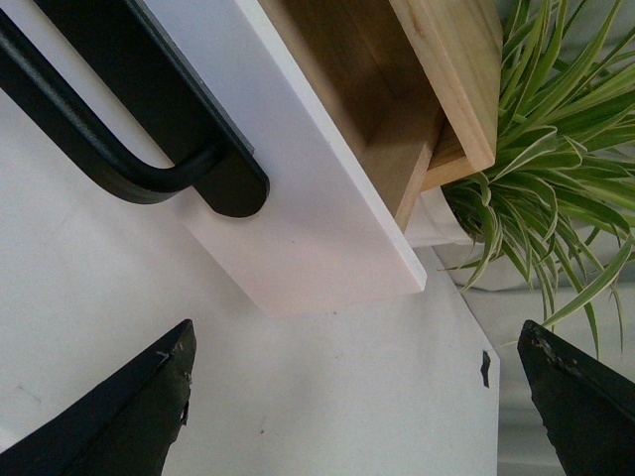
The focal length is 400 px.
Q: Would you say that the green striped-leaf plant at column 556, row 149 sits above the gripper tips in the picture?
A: Yep.
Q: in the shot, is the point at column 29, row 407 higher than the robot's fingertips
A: Nope.
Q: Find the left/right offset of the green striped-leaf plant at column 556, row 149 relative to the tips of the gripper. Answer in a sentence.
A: Taken left-right from the claw, the green striped-leaf plant at column 556, row 149 is located 16.7 centimeters to the right.
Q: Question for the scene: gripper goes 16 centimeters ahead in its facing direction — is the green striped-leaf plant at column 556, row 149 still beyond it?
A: yep
